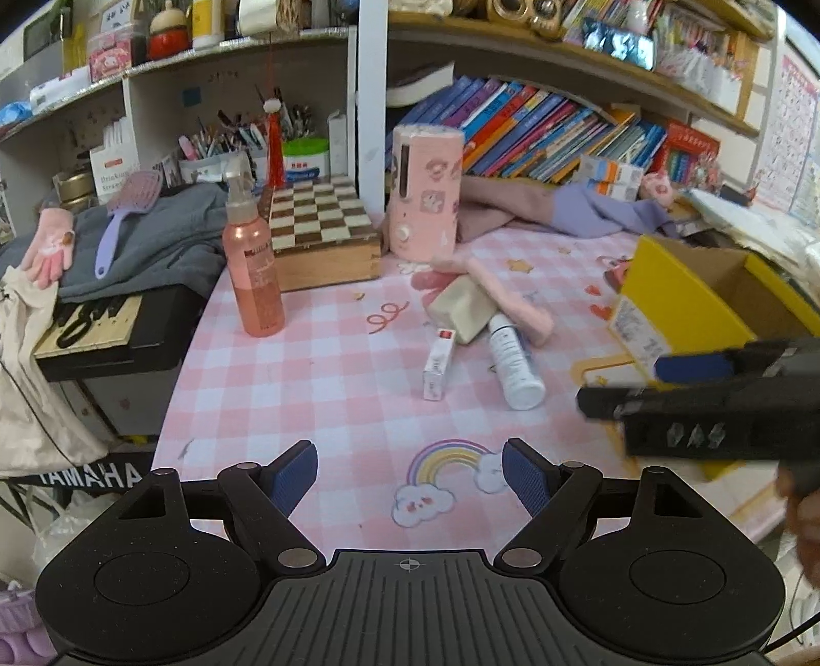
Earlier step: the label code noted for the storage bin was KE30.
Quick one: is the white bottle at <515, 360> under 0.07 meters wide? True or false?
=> true
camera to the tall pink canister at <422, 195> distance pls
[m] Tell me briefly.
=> Somewhere near 0.412 meters.
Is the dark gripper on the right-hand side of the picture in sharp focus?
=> No, the dark gripper on the right looks blurred compared with the table.
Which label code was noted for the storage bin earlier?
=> The label code noted for the storage bin was KE30.
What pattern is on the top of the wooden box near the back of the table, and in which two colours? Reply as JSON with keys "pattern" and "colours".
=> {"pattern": "checkerboard", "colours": ["brown", "white"]}
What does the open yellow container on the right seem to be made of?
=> Cardboard
